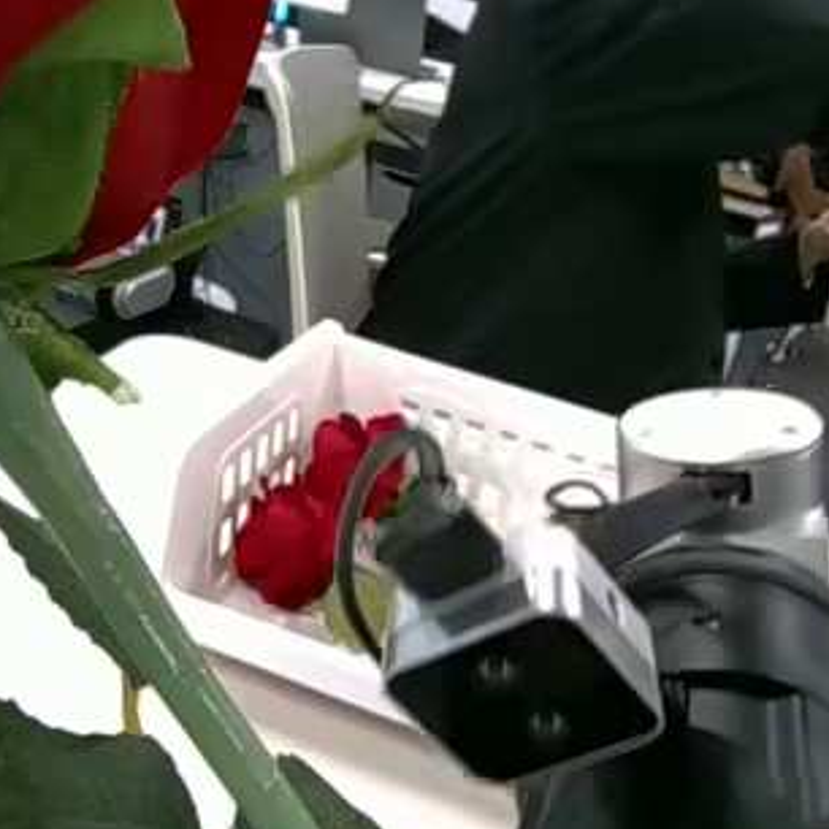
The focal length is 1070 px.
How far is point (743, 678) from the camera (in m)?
0.240
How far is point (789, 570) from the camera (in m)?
0.270
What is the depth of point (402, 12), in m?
2.965
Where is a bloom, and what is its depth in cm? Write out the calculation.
Position in the image: (288, 548)
Endpoints: (284, 486), (284, 608)
Size in pixels = 608 - 486 = 122 px
Physical size ≈ 7.4 cm
Distance = focal length * physical size / size in pixels = 1070 * 7.4 / 122 = 64.9 cm
